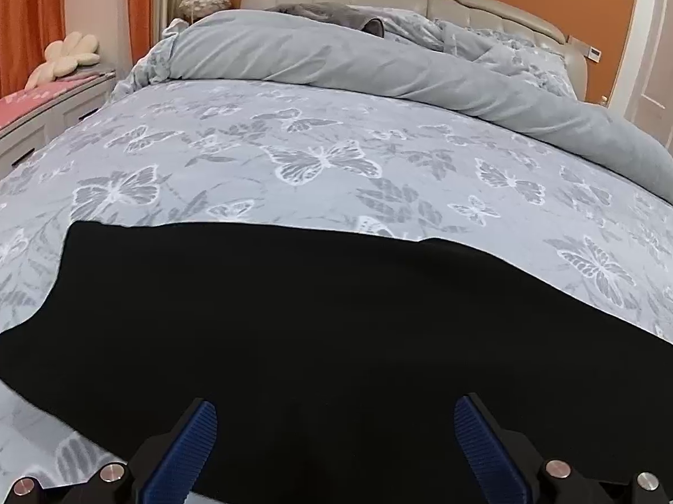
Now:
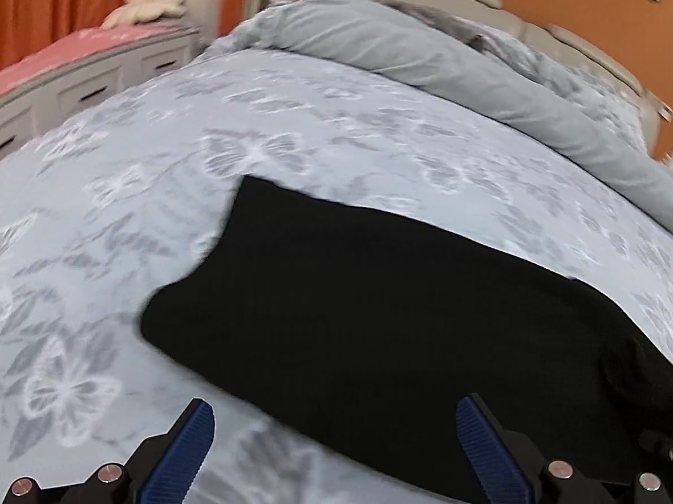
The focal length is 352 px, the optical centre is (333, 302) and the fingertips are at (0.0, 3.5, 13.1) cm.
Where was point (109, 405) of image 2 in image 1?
out of view
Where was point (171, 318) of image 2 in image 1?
[16, 357]
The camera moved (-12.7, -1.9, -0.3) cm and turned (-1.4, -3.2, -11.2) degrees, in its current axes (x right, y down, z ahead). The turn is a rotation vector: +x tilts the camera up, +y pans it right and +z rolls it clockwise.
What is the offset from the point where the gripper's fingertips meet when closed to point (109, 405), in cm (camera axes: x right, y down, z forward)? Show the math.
Same point in image 1: out of view, so can't triangulate
Estimated depth ≈ 16.4 cm
Right of the camera ≈ -12.7 cm
Down from the camera ≈ 5.9 cm
From the fingertips = (right, down, depth) − fingertips = (-12.7, 5.9, 16.4) − (0.0, 3.5, 13.1) = (-12.7, 2.4, 3.3) cm
Between the fingers? no
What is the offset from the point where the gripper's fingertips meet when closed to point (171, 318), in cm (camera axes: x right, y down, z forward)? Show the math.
Same point in image 1: (16, 357)
Lens distortion: too large to triangulate
Estimated depth ≈ 19.9 cm
Right of the camera ≈ -9.9 cm
Down from the camera ≈ 1.0 cm
From the fingertips = (right, down, depth) − fingertips = (-9.9, 1.0, 19.9) − (0.0, 3.5, 13.1) = (-9.9, -2.5, 6.8) cm
Between the fingers? no
